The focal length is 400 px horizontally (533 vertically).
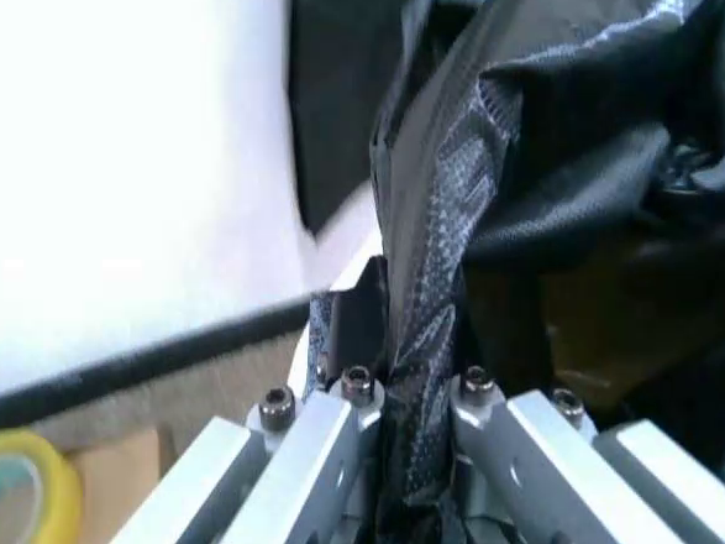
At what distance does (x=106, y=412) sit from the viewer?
0.50 meters

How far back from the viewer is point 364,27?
11.31 inches

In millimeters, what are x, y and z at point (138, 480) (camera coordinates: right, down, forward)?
(-248, 174, 435)

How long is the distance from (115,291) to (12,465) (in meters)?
0.16

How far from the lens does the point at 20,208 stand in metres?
0.34

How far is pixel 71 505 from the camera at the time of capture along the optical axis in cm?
38.9

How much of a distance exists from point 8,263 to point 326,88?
326 millimetres

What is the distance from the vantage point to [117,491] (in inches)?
16.73

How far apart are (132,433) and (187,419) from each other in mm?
67

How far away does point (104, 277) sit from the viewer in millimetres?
409

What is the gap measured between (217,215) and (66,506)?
0.26 metres

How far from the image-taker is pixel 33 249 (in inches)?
14.49

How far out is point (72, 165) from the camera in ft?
1.12

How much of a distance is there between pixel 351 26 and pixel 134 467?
417mm

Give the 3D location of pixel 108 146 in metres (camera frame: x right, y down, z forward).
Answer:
(-0.220, -0.081, 0.343)

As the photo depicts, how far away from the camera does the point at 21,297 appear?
389mm

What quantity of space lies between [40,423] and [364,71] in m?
0.50

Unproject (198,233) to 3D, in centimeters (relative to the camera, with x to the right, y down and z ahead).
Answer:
(-17.2, -3.0, 41.7)
